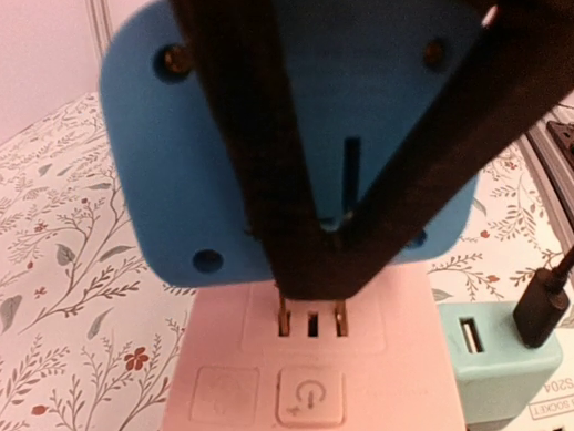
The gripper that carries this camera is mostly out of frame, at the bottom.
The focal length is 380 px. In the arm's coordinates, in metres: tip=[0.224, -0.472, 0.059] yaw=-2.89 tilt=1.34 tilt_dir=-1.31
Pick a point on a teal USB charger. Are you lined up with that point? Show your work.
Teal USB charger: pixel (500, 372)
Spot straight below the gripper: (312, 426)
Gap right in the picture ≈ 0.047 m
Gap up in the picture ≈ 0.002 m
Picture right, in the arm's axes = (cos(yaw), sin(yaw)) = (cos(-2.89), sin(-2.89)) = (-0.969, -0.249)
Picture up, in the arm's axes = (-sin(yaw), cos(yaw)) = (0.249, -0.969)
Move = gap right * picture right + gap up * picture up = 0.047 * (-0.969, -0.249) + 0.002 * (0.249, -0.969) = (-0.045, -0.014) m
New position = tip + move = (0.224, -0.472) + (-0.045, -0.014) = (0.179, -0.486) m
Length of the move = sqrt((-0.045)^2 + (-0.014)^2) = 0.047 m
Lined up (within 0.02 m)? 0.047 >= 0.02, so no
